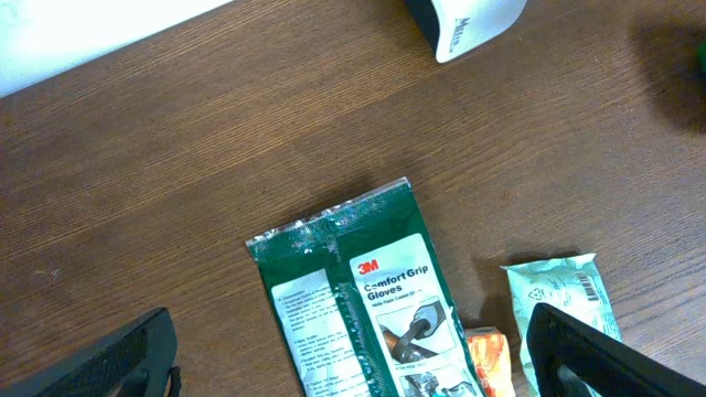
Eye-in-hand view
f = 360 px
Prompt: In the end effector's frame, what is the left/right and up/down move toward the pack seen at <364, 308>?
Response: Right by 8 millimetres, down by 122 millimetres

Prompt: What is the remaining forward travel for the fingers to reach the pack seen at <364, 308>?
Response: 137 millimetres

